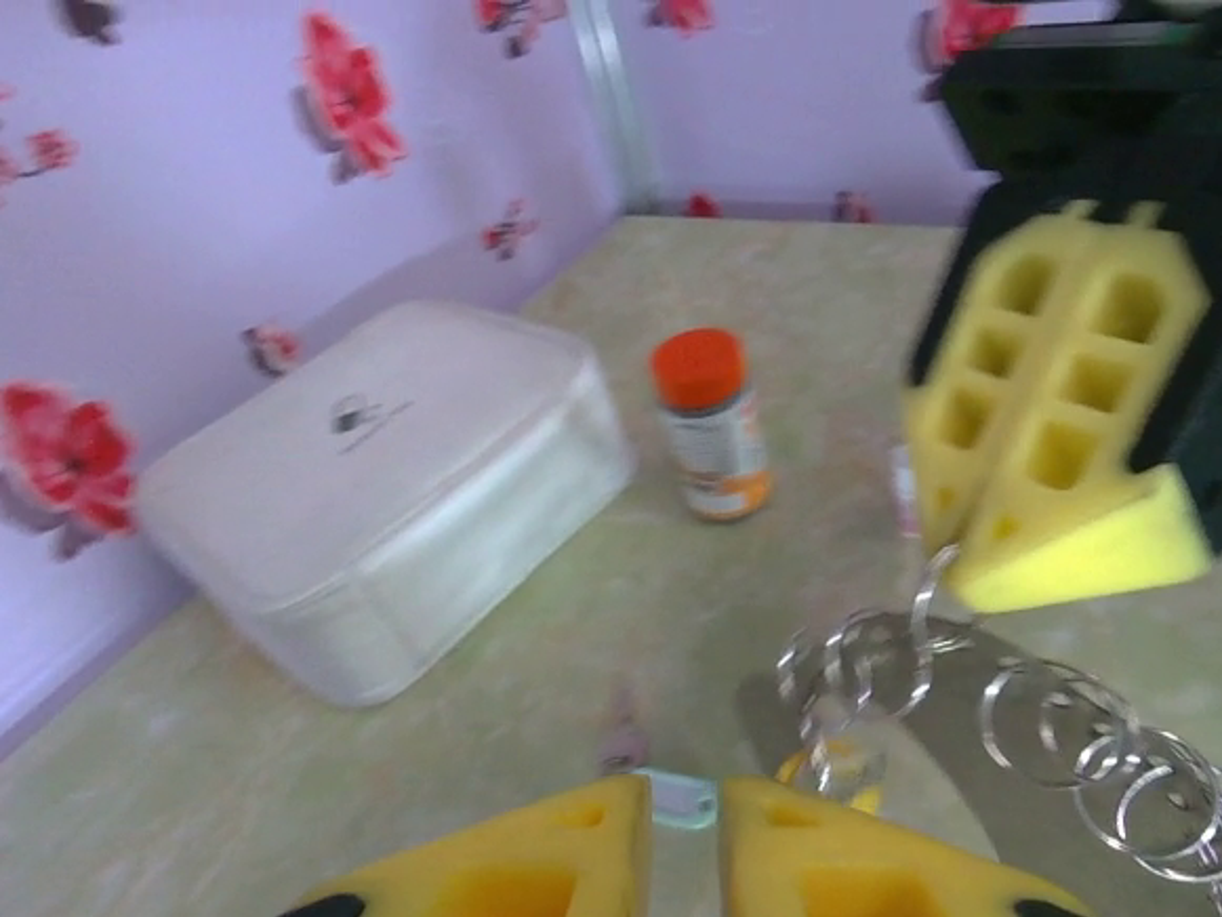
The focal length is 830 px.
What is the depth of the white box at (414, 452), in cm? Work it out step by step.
True size: about 25.8 cm
Edges: (232, 620), (548, 329)
Size in pixels = sqrt((548 - 232)^2 + (620 - 329)^2) = 430 px
Distance = focal length * true size / size in pixels = 830 * 25.8 / 430 = 49.8 cm
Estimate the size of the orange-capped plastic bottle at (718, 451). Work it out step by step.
True size: about 11.5 cm
Edges: (690, 330), (734, 518)
Size in pixels = sqrt((734 - 690)^2 + (518 - 330)^2) = 193 px
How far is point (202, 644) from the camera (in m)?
0.54
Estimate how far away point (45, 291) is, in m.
0.50
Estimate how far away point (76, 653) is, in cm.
55.7
